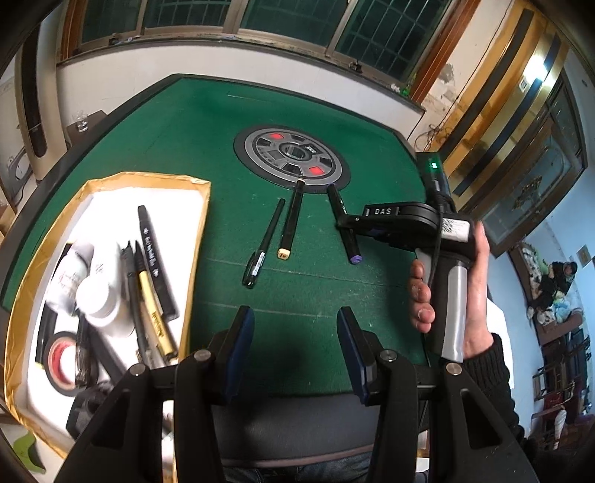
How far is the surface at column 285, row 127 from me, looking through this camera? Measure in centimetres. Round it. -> approx. 46 cm
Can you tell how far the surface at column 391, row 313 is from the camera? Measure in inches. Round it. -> approx. 11 in
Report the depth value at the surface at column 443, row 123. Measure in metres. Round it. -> approx. 1.25 m
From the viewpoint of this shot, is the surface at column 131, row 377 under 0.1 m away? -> yes
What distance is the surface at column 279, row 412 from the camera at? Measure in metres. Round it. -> approx. 0.16 m
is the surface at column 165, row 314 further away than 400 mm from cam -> no
